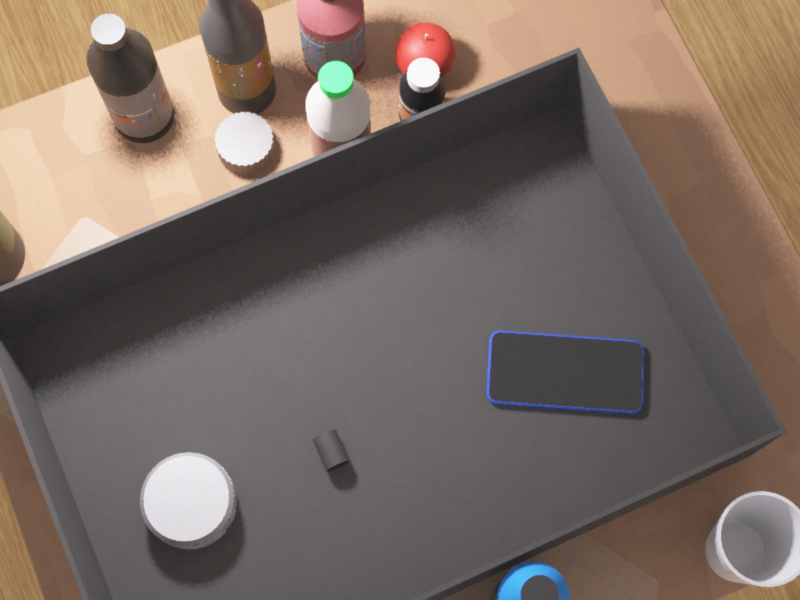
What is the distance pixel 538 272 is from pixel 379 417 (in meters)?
0.212

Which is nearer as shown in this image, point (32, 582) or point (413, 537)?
point (413, 537)

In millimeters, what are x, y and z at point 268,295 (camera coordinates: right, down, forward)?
(-128, -4, 1308)

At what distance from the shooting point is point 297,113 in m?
1.367

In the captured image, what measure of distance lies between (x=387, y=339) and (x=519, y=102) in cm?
26.4

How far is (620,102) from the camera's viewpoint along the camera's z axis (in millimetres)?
1373

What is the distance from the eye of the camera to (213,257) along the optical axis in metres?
1.319

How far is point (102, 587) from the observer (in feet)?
3.930

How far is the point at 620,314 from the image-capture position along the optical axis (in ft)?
4.283

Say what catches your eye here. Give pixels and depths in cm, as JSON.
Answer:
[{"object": "cup", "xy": [756, 541], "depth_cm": 124.3}, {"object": "bottle", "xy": [129, 80], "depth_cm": 123.1}]

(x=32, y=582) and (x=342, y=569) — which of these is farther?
(x=32, y=582)

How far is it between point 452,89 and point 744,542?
0.530 metres

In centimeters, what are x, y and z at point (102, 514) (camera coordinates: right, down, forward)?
(-27.6, 19.9, 124.7)

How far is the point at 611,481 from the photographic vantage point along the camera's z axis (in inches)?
49.57

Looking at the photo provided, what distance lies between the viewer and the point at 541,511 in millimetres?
1251

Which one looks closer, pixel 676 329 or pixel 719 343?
pixel 719 343

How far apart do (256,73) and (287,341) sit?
0.259m

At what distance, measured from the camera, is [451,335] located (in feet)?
4.259
